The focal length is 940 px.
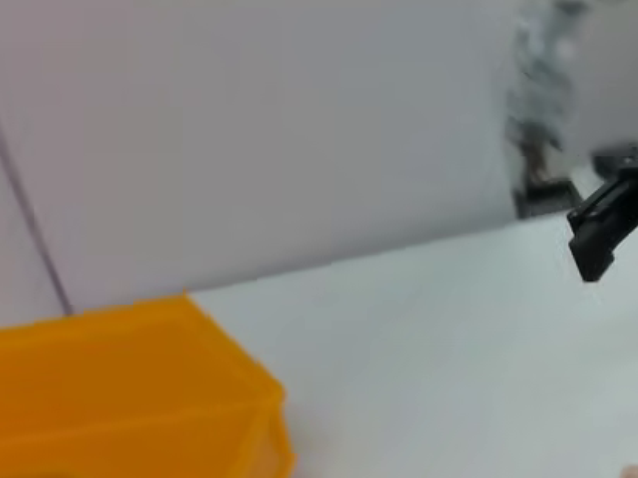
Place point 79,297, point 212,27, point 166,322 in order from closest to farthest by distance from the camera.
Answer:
point 166,322, point 212,27, point 79,297

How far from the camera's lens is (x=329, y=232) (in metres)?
0.80

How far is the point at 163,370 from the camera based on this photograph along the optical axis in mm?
472

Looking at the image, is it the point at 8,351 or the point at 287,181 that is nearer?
the point at 8,351

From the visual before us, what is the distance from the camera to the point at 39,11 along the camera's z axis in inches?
29.39

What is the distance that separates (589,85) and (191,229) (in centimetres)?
183.6

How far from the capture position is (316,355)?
64.3 centimetres

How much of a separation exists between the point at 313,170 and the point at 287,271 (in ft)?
0.30

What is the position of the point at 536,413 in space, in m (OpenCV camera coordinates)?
(0.118, 0.095, 0.502)

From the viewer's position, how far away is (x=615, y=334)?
56.1 centimetres

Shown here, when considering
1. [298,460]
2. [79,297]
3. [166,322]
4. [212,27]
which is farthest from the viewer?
[79,297]

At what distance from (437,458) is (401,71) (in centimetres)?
36.2

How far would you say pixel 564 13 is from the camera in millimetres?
1830

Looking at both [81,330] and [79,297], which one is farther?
[79,297]

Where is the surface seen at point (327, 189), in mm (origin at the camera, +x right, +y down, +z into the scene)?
(7, -41, 786)

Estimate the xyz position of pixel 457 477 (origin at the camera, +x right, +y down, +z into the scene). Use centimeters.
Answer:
(7.0, 12.0, 46.9)

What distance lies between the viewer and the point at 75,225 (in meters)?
0.81

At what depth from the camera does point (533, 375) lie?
1.775ft

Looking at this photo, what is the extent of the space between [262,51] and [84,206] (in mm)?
198

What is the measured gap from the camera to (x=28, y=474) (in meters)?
0.35

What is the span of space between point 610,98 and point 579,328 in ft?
6.47

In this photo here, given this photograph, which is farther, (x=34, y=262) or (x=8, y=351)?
(x=34, y=262)

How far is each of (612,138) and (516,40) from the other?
359mm
